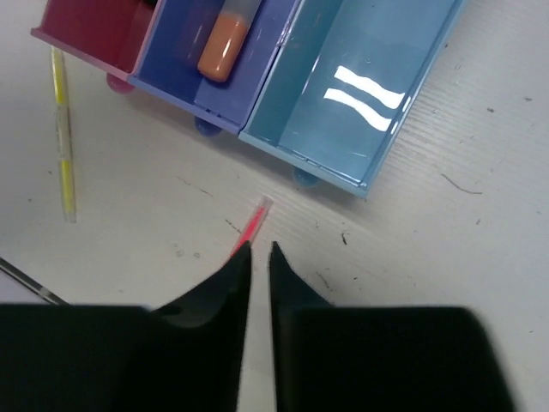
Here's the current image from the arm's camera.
Find the distance between the light blue bin at pixel (344, 95) and the camera. A rough figure will do. Tell me briefly.
Looks like 234 millimeters.
Find the depth of the pink-red pen at pixel (255, 223). A rough figure will do. Tell me briefly.
Looks like 260 millimeters.
From the camera, how far is the spot at pixel (242, 55)? A rough figure will do. Tell me briefly.
Somewhere near 247 millimeters.
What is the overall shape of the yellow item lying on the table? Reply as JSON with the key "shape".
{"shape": "long thin stick"}
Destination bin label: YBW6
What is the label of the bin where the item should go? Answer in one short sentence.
The item should go in the bin labelled YBW6.
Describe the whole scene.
A row of coloured plastic bins sits on a pale surface with dark marks, and one of the bins holds an orange and grey item. Thin yellow and pinkish-red sticks lie on the surface nearby. The dark fingers of a gripper reach in from the bottom of the picture.
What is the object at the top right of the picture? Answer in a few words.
a light blue bin
